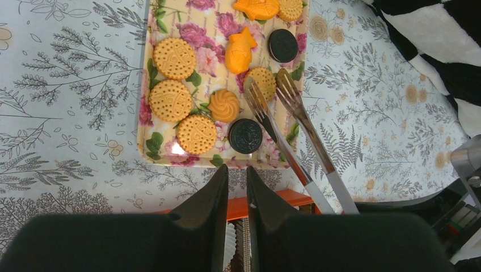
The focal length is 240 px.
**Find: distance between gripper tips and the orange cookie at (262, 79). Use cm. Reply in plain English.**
Around 20.2 centimeters, I'd say.

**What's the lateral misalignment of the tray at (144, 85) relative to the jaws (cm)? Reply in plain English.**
Should be 10.3 centimeters to the left.

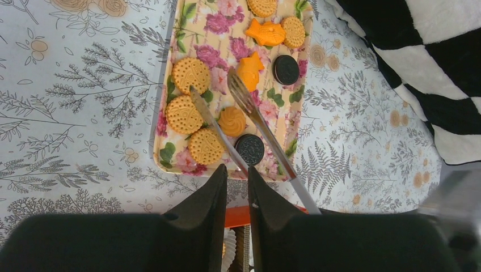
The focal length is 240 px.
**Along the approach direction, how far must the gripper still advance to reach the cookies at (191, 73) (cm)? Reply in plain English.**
17.7 centimeters forward.

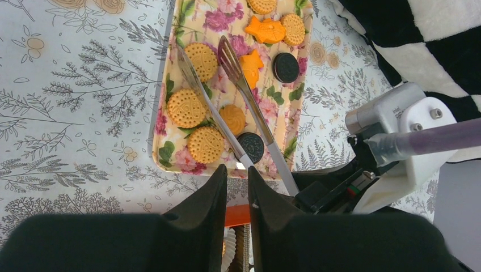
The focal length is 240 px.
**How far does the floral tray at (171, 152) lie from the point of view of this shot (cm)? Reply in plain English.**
30.4 centimeters.

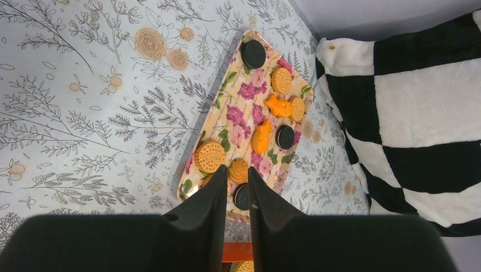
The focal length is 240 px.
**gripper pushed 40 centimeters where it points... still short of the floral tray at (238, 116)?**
no

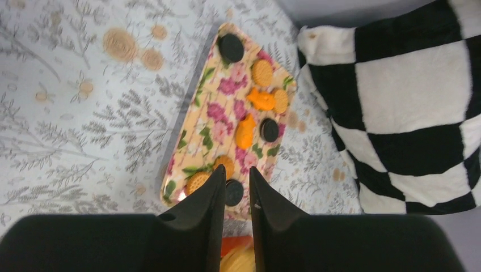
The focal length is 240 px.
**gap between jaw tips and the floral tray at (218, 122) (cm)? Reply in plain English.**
25.3 centimeters away.

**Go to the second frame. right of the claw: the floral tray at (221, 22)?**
no

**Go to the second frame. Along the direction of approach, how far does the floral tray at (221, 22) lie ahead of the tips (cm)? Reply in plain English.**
Approx. 25.4 centimeters.

